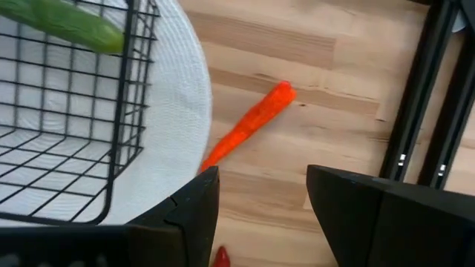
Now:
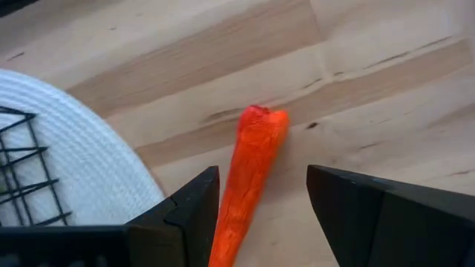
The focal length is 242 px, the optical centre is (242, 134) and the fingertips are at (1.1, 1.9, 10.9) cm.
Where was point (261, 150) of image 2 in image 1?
[279, 103]
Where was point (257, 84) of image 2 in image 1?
[289, 71]
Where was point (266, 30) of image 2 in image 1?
[309, 48]
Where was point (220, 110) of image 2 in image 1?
[263, 73]
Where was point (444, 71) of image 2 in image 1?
[365, 112]
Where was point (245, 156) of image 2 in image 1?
[273, 102]
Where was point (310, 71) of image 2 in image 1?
[315, 80]
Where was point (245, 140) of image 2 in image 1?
[275, 95]
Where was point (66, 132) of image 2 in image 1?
[171, 34]
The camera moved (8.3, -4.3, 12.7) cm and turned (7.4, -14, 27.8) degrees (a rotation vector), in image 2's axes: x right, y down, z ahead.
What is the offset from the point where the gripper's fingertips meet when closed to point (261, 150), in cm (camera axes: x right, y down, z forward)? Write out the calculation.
Match in image 1: (279, 103)
Lens distortion: small
With the camera's turn undone = (279, 103) rotated by (-7.4, 14, -27.8) degrees = (327, 104)
Disparity in x = 327 - 261 = 66 px
Pixels from centre = 327 - 242 = 85 px
Depth = (focal length * move right - pixels from centre * move ahead) / disparity = (242 * 8.3 - 85 * 12.7) / 66 = (2008.6 - 1079.5) / 66 = 929.1 / 66 = 14.1 cm
Right of the camera = (x - centre x) * depth / focal length = (261 - 242) * 14.1 / 242 = 1.1 cm
Down from the camera = (y - centre y) * depth / focal length = (150 - 134) * 14.1 / 242 = 0.9 cm
From the fingertips = (right, down, depth) - fingertips = (1.1, 0.9, 14.1) - (1.1, 1.9, 10.9) = (0.0, -1.0, 3.2) cm
Would closing now pinch that exact spot? no
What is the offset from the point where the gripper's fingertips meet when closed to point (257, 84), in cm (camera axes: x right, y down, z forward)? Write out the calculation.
Match in image 1: (289, 71)
Lens distortion: small
With the camera's turn undone = (289, 71) rotated by (-7.4, 14, -27.8) degrees = (320, 70)
Disparity in x = 320 - 257 = 63 px
Pixels from centre = 320 - 242 = 78 px
Depth = (focal length * move right - pixels from centre * move ahead) / disparity = (242 * 8.3 - 78 * 12.7) / 63 = (2008.6 - 990.6) / 63 = 1018 / 63 = 16.2 cm
Right of the camera = (x - centre x) * depth / focal length = (257 - 242) * 16.2 / 242 = 1.0 cm
Down from the camera = (y - centre y) * depth / focal length = (84 - 134) * 16.2 / 242 = -3.3 cm
From the fingertips = (right, down, depth) - fingertips = (1.0, -3.3, 16.2) - (1.1, 1.9, 10.9) = (-0.1, -5.2, 5.3) cm
Would closing now pinch that exact spot? no
